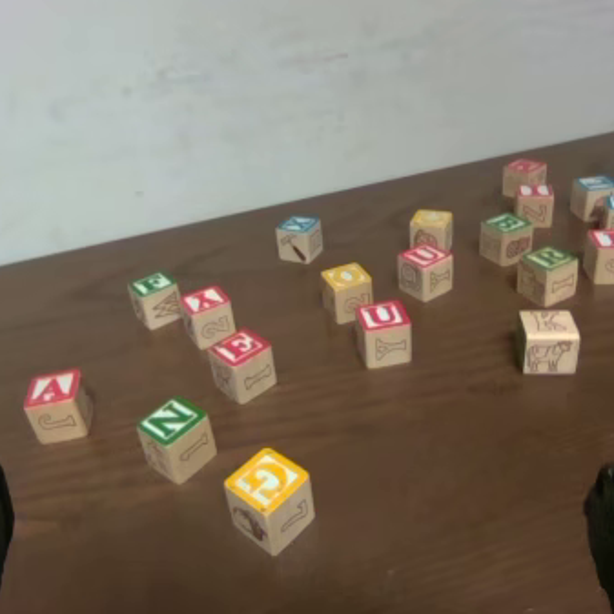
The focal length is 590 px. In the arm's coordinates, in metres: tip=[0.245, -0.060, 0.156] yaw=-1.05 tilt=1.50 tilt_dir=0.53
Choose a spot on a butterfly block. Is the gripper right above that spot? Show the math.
Butterfly block: pixel (57, 405)
Where the gripper would land: below the image
Gap right in the image: about -0.153 m
Gap up in the image: about 0.198 m
Image right, in the arm's axes = (cos(yaw), sin(yaw)) = (cos(-1.05), sin(-1.05)) = (0.498, -0.867)
Image up, in the arm's axes = (-sin(yaw), cos(yaw)) = (0.867, 0.498)
Move = gap right * image right + gap up * image up = -0.153 * (0.498, -0.867) + 0.198 * (0.867, 0.498) = (0.095, 0.231) m
New position = tip + move = (0.245, -0.060) + (0.095, 0.231) = (0.340, 0.171) m
Distance to move = sqrt(0.095^2 + 0.231^2) = 0.250 m
Lined up (within 0.02 m)? 0.250 >= 0.02, so no
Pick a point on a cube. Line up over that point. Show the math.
Cube: pixel (173, 430)
Where the gripper would land: below the image
Gap right in the image: about -0.077 m
Gap up in the image: about 0.167 m
Image right, in the arm's axes = (cos(yaw), sin(yaw)) = (cos(-1.05), sin(-1.05)) = (0.498, -0.867)
Image up, in the arm's axes = (-sin(yaw), cos(yaw)) = (0.867, 0.498)
Move = gap right * image right + gap up * image up = -0.077 * (0.498, -0.867) + 0.167 * (0.867, 0.498) = (0.106, 0.150) m
New position = tip + move = (0.245, -0.060) + (0.106, 0.150) = (0.351, 0.090) m
Distance to move = sqrt(0.106^2 + 0.150^2) = 0.184 m
Lined up to begin with (within 0.02 m)? 0.184 >= 0.02, so no
